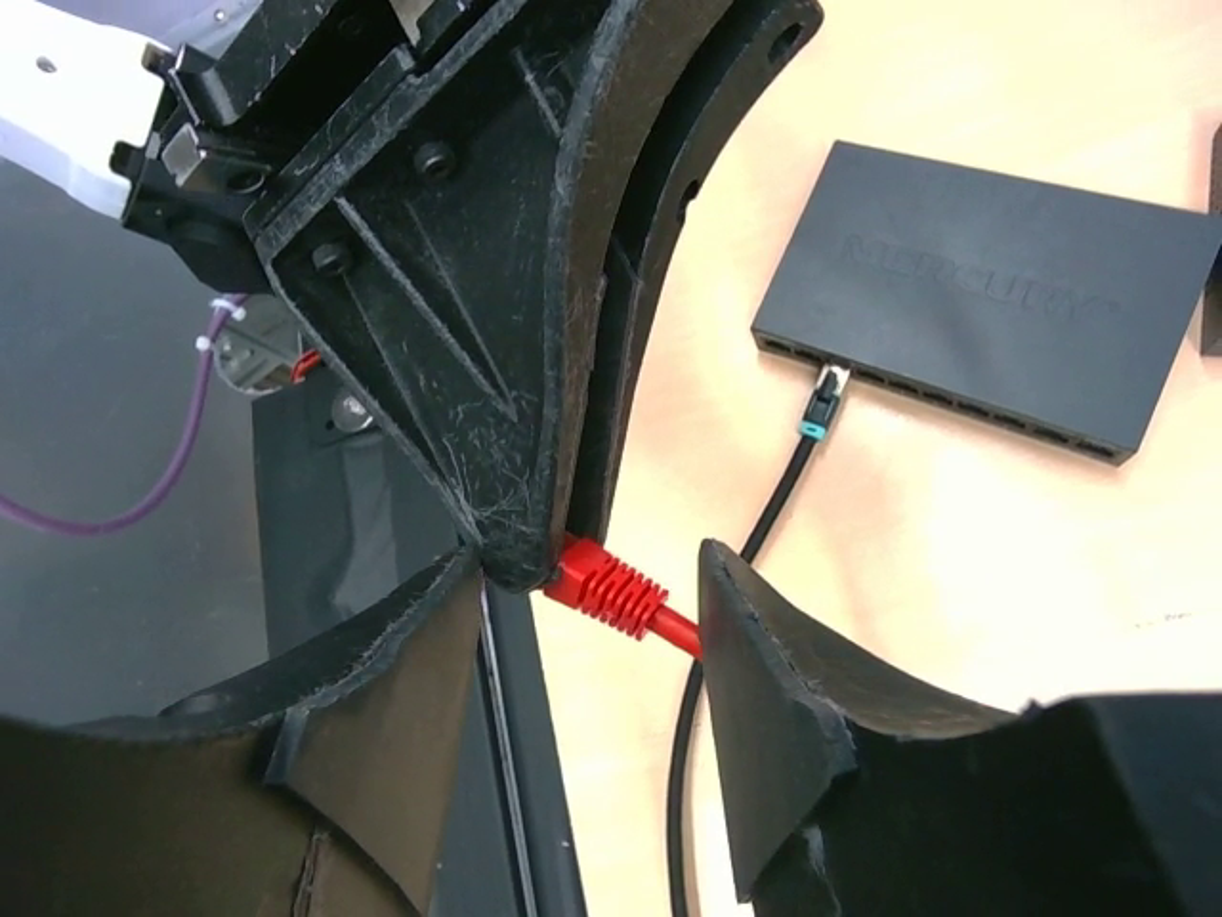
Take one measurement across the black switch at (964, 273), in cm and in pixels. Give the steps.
Physical size ≈ 15.8 cm
Edges: (798, 219), (1181, 345)
Size in the image = sqrt((1181 - 798)^2 + (345 - 219)^2) = 403 px
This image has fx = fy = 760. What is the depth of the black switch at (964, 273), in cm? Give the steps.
Distance = focal length * physical size / size in the image = 760 * 15.8 / 403 = 29.8 cm
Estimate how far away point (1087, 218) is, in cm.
29.9
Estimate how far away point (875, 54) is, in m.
0.375
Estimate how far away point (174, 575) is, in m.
0.447
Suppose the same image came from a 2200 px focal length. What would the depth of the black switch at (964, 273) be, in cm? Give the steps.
Distance = focal length * physical size / size in the image = 2200 * 15.8 / 403 = 86.3 cm
